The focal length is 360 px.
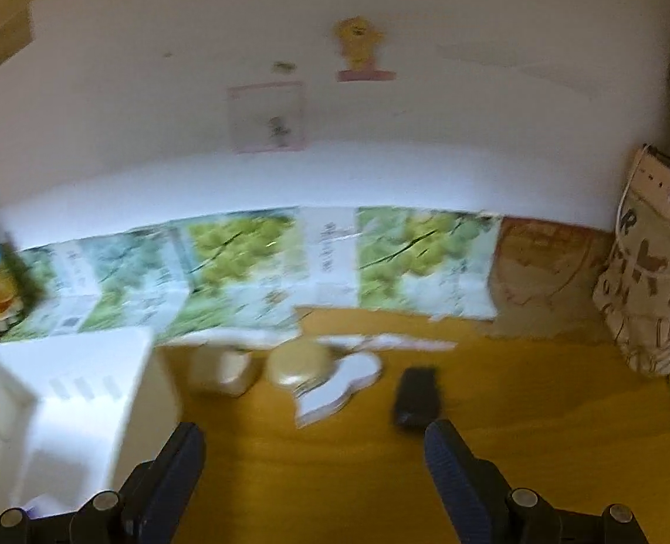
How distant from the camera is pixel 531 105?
291mm

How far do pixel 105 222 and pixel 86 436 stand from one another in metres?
0.261

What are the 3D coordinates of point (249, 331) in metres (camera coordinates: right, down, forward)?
(-0.090, 0.062, 0.370)

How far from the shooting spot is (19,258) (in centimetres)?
42.0

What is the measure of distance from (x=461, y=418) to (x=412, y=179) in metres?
0.229

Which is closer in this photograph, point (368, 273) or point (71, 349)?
point (71, 349)

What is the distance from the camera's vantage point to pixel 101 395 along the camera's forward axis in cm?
29.7

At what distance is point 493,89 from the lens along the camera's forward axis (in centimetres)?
29.0

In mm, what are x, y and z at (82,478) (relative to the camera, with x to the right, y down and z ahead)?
(-222, 172, 221)

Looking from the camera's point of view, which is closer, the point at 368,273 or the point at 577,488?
the point at 577,488

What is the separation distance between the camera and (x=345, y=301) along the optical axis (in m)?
0.408

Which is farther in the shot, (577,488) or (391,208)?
(391,208)

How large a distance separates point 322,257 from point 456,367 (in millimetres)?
188

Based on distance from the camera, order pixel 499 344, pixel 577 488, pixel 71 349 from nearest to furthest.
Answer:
pixel 577 488 → pixel 71 349 → pixel 499 344

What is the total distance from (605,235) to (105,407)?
593 mm

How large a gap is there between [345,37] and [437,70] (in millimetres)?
86

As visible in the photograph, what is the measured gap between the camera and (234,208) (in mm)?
378

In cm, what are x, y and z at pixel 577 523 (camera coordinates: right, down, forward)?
(5.9, 5.5, 5.6)

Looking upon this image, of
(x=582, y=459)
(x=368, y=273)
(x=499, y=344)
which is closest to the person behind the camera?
(x=582, y=459)

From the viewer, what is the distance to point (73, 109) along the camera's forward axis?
0.306m

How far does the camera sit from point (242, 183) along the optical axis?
14.27 inches

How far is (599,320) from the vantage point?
35.9 centimetres

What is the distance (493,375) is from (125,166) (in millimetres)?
443
